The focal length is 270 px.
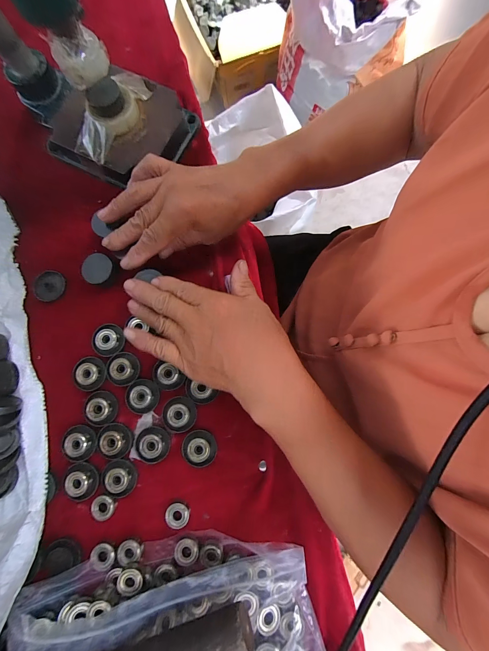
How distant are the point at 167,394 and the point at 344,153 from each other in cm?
30.2

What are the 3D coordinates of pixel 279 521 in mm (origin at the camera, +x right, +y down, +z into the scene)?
(32, 178, 240)

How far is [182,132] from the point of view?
0.987ft

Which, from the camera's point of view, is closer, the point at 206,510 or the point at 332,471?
the point at 332,471

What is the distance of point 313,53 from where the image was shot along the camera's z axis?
0.752 m

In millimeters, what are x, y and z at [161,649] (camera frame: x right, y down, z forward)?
(-60, 232, 190)

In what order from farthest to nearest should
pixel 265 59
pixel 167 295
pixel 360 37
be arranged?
pixel 265 59, pixel 360 37, pixel 167 295

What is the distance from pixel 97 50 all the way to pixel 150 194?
114mm

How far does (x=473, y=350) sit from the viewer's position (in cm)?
16.5

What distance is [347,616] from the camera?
0.229 metres

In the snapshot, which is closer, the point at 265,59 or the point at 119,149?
the point at 119,149

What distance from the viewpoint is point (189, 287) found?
0.241 metres

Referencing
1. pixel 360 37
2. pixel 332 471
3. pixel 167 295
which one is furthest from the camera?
pixel 360 37

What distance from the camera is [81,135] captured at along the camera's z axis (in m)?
0.276

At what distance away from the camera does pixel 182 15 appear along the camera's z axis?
3.312 feet

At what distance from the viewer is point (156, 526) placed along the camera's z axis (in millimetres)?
243

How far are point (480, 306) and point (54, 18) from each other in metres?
0.363

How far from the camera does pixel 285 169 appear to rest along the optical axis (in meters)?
0.247

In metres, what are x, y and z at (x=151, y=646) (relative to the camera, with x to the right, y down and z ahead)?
(-0.068, 0.236, 0.195)

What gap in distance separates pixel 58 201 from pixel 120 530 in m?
0.349

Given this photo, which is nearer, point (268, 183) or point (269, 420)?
point (269, 420)

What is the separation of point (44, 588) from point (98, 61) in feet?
1.483

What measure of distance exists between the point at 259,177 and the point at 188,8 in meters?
1.420
